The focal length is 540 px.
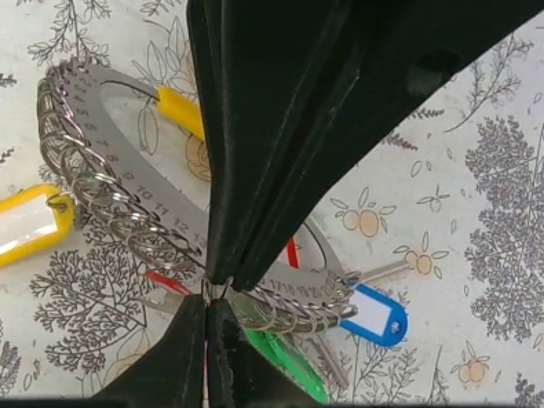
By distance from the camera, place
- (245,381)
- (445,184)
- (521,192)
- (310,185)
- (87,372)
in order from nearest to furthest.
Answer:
(245,381)
(310,185)
(87,372)
(445,184)
(521,192)

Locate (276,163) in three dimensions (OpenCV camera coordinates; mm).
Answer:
(1, -8, 113)

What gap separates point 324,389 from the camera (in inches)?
9.36

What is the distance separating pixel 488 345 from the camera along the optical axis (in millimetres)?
281

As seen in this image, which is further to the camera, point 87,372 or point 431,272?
point 431,272

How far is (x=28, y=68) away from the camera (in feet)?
0.683

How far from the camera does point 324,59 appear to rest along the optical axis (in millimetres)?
99

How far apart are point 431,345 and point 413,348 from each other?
11 millimetres

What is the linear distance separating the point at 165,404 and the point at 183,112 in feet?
0.525

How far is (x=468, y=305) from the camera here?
0.280m

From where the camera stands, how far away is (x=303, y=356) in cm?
23.5

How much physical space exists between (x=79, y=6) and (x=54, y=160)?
0.321ft

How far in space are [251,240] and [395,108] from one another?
0.047 metres

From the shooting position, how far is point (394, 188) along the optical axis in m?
0.273

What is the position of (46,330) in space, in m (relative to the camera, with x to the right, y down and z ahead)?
(-0.086, 0.048, 0.194)

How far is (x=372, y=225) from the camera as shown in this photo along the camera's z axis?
26.4 cm

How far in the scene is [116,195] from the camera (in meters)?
0.153

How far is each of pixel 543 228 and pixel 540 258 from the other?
0.017m

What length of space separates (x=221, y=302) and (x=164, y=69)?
130 mm

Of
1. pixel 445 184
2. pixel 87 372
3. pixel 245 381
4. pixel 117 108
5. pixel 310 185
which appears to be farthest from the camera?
pixel 445 184

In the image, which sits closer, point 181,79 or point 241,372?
point 241,372

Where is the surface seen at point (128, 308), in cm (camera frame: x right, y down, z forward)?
(-5.7, 4.1, 20.8)

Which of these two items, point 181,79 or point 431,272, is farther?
point 431,272
